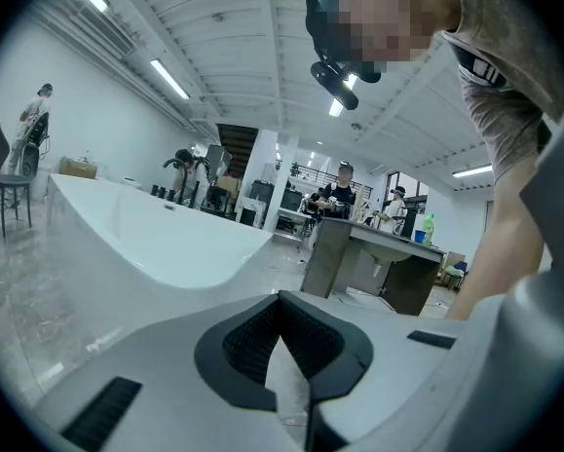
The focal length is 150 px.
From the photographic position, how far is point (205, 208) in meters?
3.089

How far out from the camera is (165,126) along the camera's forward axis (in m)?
2.942

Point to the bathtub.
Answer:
(155, 243)

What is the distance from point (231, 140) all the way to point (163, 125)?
6.823ft

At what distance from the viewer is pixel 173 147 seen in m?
3.575

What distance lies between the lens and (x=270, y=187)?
350.8 centimetres

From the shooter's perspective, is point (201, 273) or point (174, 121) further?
point (174, 121)

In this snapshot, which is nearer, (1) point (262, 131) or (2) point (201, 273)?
(2) point (201, 273)

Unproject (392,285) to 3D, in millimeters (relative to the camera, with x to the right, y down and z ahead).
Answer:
(955, 533, 1064)

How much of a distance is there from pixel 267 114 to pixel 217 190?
219.1cm

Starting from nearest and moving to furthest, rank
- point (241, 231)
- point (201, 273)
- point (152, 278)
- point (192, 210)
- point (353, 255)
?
point (152, 278) < point (201, 273) < point (241, 231) < point (192, 210) < point (353, 255)

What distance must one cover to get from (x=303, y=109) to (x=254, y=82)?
113.4cm

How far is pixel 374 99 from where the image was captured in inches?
66.45

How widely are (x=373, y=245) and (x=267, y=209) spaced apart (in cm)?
289.4

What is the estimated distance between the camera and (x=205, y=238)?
45.6 cm

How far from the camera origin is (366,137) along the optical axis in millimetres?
2624

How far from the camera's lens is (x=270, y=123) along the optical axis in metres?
3.120

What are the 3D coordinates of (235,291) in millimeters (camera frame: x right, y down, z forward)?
(-107, 152, 316)
